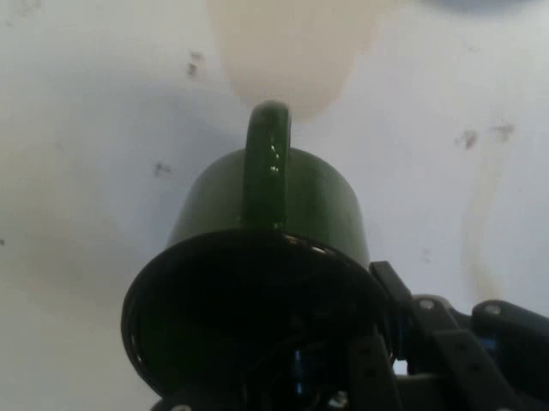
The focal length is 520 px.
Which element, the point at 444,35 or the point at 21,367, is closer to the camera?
the point at 444,35

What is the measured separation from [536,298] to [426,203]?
0.090 meters

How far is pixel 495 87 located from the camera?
0.936 ft

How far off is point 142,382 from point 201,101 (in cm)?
20.3

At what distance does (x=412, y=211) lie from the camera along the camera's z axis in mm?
310

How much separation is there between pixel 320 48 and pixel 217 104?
6.7cm

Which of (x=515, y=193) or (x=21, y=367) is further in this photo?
(x=21, y=367)

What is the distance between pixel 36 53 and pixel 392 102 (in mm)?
210

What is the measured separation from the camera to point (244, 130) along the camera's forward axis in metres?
0.308

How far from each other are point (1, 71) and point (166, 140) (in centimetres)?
10.7

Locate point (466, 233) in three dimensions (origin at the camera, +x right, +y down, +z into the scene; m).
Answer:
(0.113, 0.017, 0.310)

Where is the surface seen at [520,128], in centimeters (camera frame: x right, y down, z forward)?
(13.6, -4.2, 29.0)

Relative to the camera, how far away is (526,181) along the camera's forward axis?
0.298 m

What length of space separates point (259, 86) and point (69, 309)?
0.200 meters

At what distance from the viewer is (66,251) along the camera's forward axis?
1.129 feet

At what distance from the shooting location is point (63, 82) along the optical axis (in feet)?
1.023

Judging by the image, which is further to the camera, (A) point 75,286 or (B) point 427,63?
(A) point 75,286

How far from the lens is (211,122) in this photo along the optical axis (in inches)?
12.14

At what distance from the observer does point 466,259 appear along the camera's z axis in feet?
1.034

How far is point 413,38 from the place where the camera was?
28.2 cm

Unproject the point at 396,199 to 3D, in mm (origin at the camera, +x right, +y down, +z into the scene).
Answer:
(72, -3, 309)
